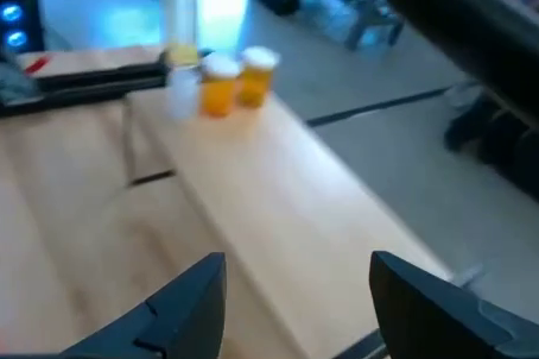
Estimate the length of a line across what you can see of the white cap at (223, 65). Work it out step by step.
Actual span ~ 4.3 cm
Edge pixels: (202, 65), (239, 65)
Apparent span = 239 - 202 = 37 px
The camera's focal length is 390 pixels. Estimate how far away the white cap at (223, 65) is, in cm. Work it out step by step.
Depth = focal length * actual span / apparent span = 390 * 4.3 / 37 = 45.3 cm
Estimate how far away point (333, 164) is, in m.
0.479
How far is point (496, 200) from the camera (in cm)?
226.8
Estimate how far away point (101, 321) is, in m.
0.424
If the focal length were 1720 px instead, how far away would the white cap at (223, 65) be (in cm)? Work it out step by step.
Depth = focal length * actual span / apparent span = 1720 * 4.3 / 37 = 199.9 cm
